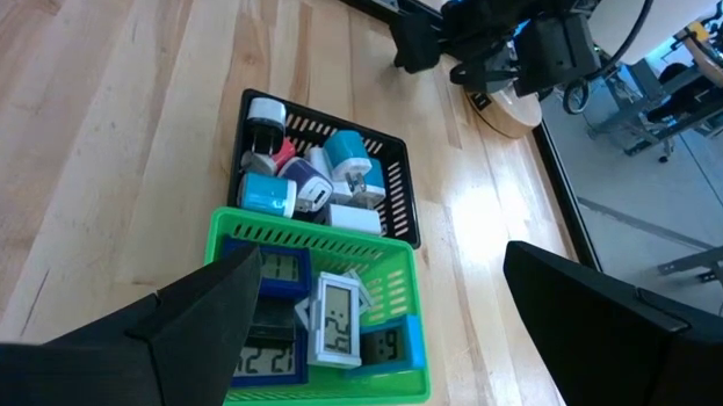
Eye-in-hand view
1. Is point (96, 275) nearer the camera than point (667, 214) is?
yes
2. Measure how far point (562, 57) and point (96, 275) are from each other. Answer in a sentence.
The distance is about 16.6in.
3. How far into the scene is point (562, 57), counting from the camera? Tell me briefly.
About 14.2in.
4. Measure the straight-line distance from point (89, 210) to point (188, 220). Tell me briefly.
roughly 2.4in
